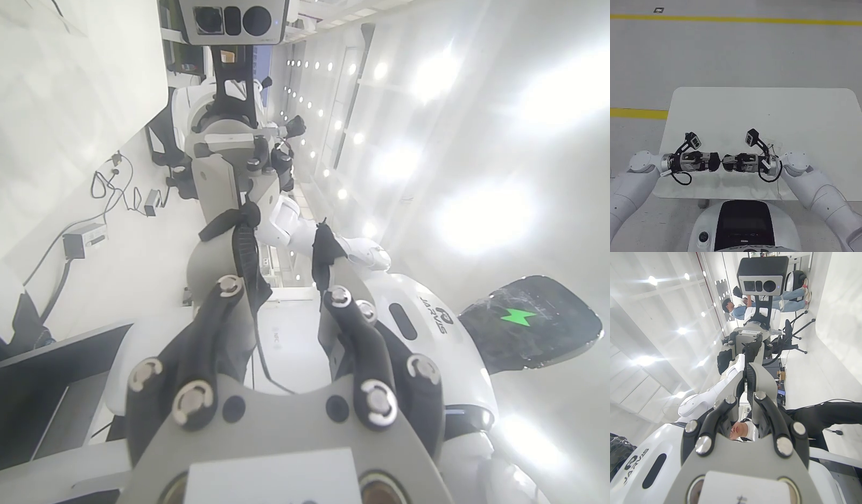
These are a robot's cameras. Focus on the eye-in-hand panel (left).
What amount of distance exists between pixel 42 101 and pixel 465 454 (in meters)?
0.697

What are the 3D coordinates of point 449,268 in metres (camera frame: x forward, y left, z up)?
(4.190, -2.394, -0.252)

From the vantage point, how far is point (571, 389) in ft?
8.676

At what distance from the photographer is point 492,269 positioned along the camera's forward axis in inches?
144.88

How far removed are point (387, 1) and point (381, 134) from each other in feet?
7.559

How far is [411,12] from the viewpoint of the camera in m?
4.140

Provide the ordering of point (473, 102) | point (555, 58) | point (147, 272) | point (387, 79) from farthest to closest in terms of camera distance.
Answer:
point (387, 79) > point (473, 102) > point (555, 58) > point (147, 272)

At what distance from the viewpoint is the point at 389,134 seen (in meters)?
4.762

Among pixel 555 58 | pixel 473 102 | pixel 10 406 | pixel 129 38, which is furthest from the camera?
pixel 473 102

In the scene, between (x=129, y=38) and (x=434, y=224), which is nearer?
(x=129, y=38)

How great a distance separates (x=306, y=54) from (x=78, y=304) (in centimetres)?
778.3

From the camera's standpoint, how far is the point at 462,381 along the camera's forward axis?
0.398 meters

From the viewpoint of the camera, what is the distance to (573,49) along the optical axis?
271.1 cm

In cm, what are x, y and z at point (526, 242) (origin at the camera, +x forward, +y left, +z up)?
(330.8, -288.1, 14.2)

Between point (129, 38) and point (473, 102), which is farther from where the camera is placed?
point (473, 102)

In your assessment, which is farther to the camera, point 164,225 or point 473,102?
point 473,102

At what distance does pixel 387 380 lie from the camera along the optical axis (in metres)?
0.069

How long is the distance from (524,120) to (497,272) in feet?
6.681

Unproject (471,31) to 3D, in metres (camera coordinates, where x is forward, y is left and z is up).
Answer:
(3.502, -2.456, 3.283)

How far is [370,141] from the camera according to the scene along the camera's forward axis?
5.207 meters

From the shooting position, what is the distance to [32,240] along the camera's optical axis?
3.181ft

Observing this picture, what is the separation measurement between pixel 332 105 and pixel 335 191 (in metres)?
2.168

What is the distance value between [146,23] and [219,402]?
2.344ft
